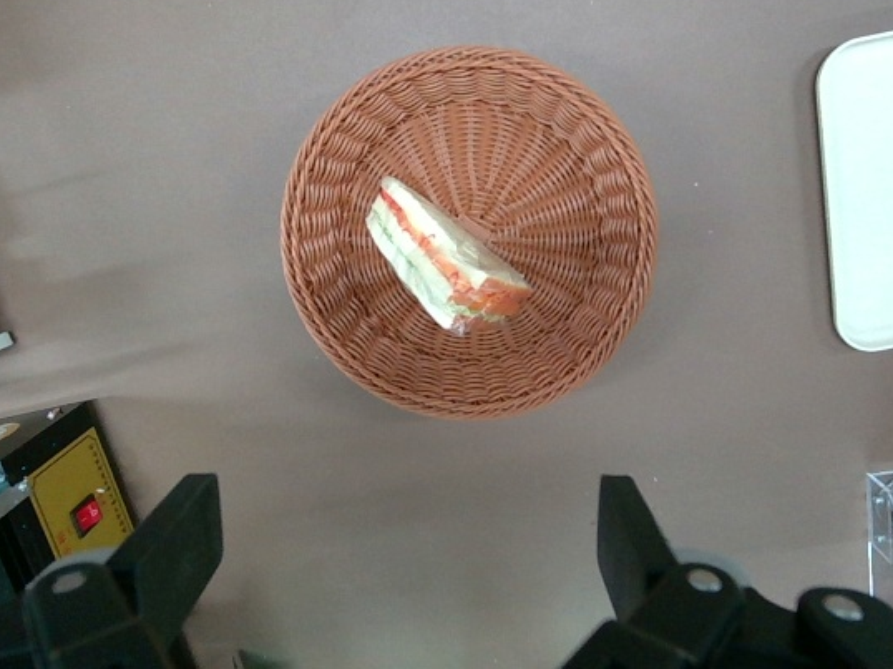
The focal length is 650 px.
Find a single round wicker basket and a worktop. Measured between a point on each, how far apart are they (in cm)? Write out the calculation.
Single round wicker basket: at (591, 140), depth ~ 50.0 cm
Worktop: at (125, 22), depth ~ 52.2 cm
Offset across the image ~ 38.9 cm
Depth offset = 52.2 - 50.0 = 2.2 cm
Total distance = sqrt(offset across the image**2 + depth offset**2) = sqrt(38.9**2 + 2.2**2) = 39.0 cm
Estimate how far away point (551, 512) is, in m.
0.610
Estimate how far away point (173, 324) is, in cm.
57.7
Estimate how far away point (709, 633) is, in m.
0.091
